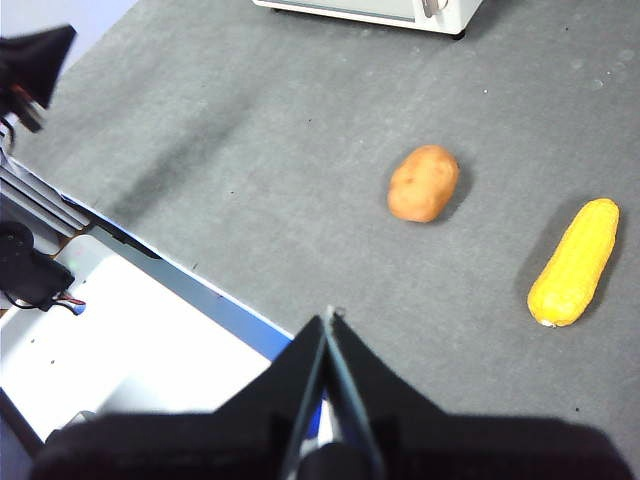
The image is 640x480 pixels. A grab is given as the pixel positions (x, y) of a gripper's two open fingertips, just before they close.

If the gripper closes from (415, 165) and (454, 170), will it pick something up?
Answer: No

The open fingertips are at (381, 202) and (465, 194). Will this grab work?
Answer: Yes

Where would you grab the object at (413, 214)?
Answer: [[389, 178], [463, 195]]

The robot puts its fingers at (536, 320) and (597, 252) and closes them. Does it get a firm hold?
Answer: No

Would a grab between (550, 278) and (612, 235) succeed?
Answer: No

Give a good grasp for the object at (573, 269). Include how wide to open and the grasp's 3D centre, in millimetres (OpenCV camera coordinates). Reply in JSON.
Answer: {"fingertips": [[542, 249], [613, 281]], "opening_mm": 62, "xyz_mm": [222, 24, 403]}

